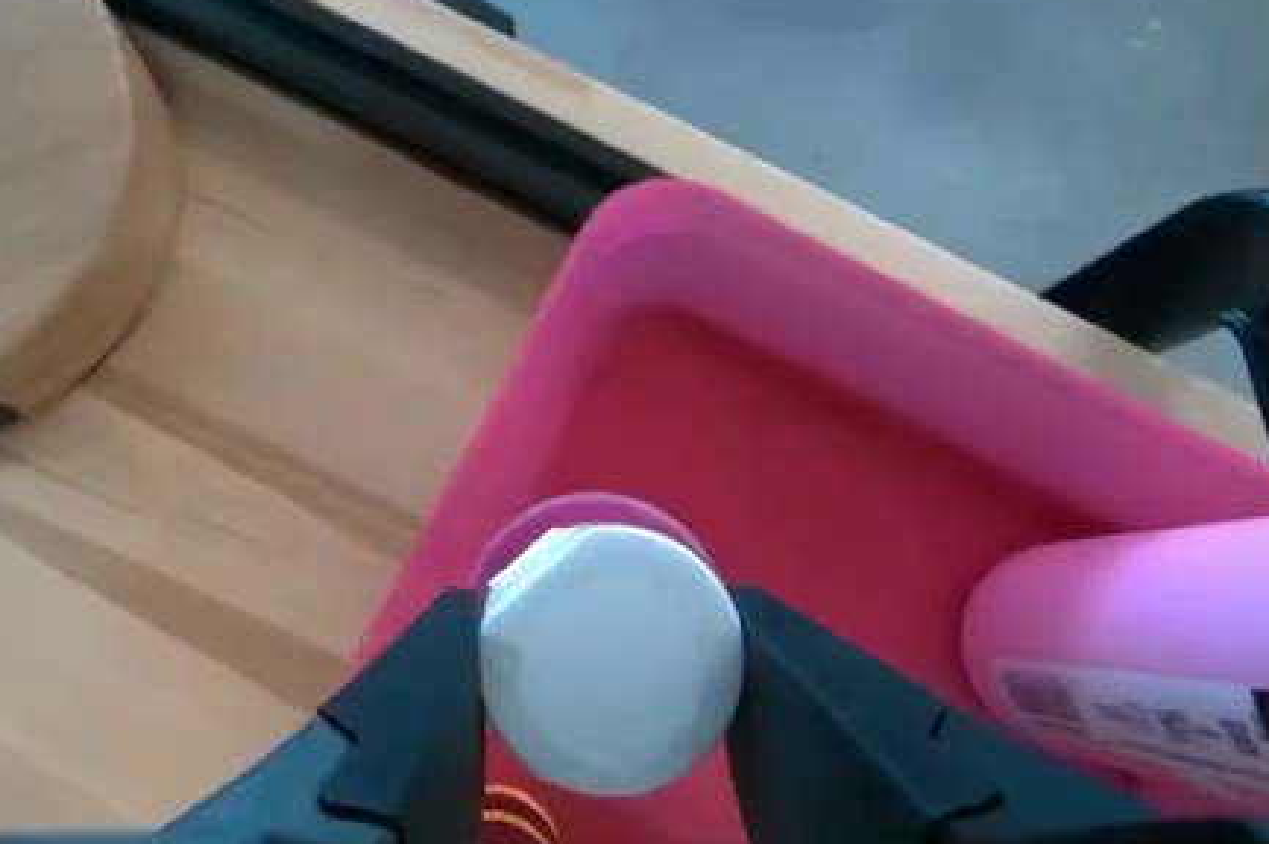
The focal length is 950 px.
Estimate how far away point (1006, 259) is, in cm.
115.7
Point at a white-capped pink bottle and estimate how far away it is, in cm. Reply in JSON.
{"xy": [1211, 654], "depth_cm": 14.4}
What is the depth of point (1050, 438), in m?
0.20
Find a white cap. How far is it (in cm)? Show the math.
Position in the image: (611, 637)
Opposite edges: (612, 526), (612, 795)
Size in the image = 795 − 526 = 269 px
Real size ≈ 2.7 cm
Depth = focal length × real size ÷ size in the image = 950 × 2.7 ÷ 269 = 9.5 cm
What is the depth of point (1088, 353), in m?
0.25
